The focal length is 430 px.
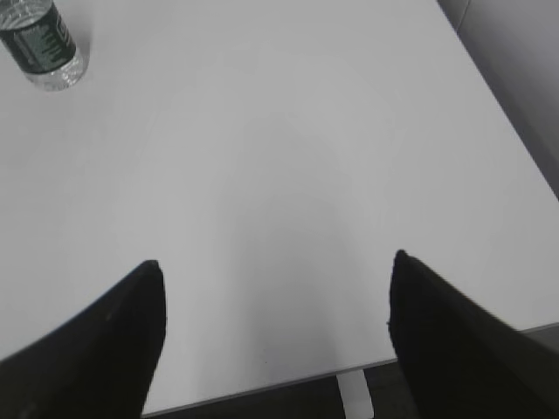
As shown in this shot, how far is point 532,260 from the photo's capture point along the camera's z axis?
0.347m

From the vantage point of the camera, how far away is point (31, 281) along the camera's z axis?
0.350 metres

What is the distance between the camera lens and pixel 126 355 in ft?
0.305

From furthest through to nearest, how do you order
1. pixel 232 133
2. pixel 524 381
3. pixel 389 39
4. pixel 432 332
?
pixel 389 39 → pixel 232 133 → pixel 432 332 → pixel 524 381

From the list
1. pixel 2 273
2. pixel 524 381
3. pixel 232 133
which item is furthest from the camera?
pixel 232 133

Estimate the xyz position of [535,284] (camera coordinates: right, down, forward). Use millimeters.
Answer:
(198, 71, 337)

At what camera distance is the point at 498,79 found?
48.7 cm

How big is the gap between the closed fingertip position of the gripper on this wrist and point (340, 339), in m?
0.220

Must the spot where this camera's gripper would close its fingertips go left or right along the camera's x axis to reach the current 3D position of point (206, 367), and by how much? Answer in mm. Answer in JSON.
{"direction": "left", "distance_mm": 53}

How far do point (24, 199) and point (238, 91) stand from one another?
8.94 inches

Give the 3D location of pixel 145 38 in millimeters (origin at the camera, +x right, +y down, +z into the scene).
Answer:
(-156, -178, 496)

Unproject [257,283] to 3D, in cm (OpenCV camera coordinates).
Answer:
(-1.9, 7.2, 34.3)

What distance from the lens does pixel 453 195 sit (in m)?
0.380

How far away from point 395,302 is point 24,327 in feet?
1.054

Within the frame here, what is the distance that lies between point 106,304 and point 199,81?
397 millimetres

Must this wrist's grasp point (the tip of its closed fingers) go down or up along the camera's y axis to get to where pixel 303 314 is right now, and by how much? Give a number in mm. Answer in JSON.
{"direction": "down", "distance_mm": 68}

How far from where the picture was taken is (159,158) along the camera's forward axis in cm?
40.9

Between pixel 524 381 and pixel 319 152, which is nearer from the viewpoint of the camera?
pixel 524 381

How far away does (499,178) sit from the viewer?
388 millimetres

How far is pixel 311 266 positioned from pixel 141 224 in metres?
0.152

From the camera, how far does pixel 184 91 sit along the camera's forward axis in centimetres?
45.3

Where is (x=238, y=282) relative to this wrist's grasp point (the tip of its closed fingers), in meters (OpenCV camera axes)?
(-0.034, 0.046, 0.223)

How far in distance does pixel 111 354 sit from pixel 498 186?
376 millimetres

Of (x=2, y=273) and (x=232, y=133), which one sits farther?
(x=232, y=133)

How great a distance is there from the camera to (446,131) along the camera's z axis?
1.366ft

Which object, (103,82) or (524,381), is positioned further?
(103,82)
